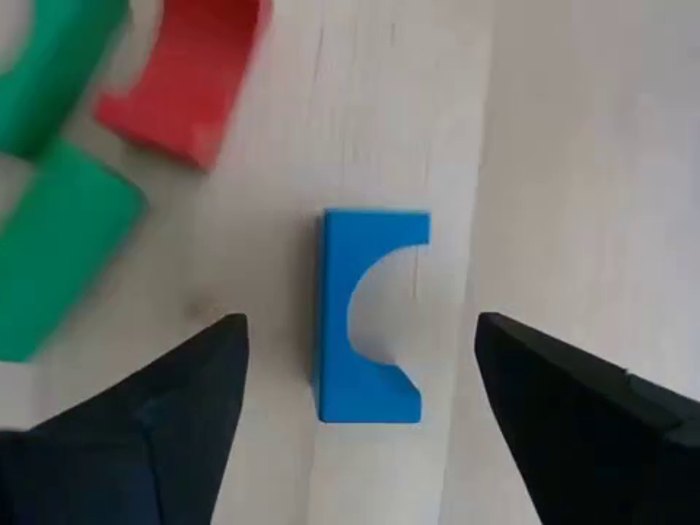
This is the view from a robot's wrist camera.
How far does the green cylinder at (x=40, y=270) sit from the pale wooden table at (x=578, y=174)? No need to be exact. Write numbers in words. Seven inches.
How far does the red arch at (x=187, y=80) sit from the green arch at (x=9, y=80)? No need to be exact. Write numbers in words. Two inches.
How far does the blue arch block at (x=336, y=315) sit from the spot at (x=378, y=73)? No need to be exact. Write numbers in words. Three inches.
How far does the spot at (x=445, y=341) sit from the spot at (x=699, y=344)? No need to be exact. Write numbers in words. Four inches.
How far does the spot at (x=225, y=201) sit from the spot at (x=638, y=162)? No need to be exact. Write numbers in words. Six inches.
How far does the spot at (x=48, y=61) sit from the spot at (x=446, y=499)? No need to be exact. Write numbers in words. Seven inches.
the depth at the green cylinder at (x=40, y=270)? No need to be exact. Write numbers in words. Five inches.
